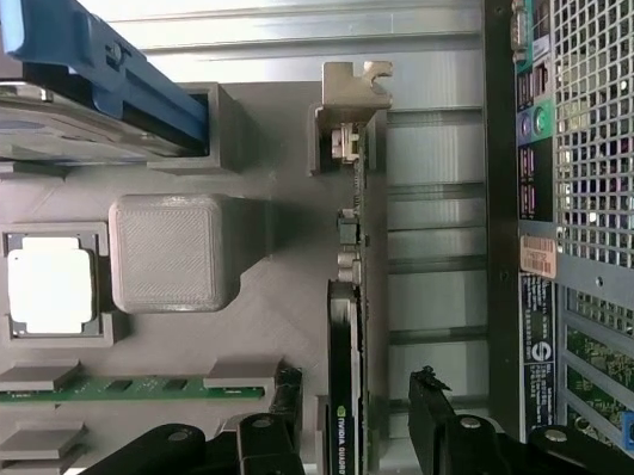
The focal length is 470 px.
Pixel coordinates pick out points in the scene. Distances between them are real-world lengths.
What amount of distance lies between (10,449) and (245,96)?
21.9cm

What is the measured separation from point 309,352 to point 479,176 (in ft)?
0.437

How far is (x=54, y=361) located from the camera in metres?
0.259

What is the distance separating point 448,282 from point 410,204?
0.048 metres

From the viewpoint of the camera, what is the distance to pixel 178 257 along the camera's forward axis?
0.368 ft

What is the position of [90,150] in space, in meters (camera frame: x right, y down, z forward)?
(-0.093, -0.036, 0.196)

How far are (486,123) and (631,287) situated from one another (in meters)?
0.115

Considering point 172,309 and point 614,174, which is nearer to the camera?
point 172,309

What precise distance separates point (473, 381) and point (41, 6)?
251 mm

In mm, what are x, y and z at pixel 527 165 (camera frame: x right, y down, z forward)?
(101, -35, 221)

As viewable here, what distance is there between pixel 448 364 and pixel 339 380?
104 mm

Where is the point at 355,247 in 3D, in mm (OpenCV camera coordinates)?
(15, 4, 182)

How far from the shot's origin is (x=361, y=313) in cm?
17.8

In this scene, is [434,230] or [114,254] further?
[434,230]

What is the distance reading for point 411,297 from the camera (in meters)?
0.259

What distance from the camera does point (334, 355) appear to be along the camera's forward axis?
0.180m

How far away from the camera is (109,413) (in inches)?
10.30

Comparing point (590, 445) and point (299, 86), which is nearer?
point (590, 445)

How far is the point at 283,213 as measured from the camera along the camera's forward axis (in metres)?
0.252

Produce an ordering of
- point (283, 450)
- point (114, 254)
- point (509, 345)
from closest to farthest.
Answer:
point (283, 450), point (114, 254), point (509, 345)

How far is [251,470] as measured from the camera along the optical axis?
3.31 inches

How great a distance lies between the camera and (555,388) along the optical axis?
24.1 cm

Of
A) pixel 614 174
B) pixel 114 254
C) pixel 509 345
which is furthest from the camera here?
pixel 509 345
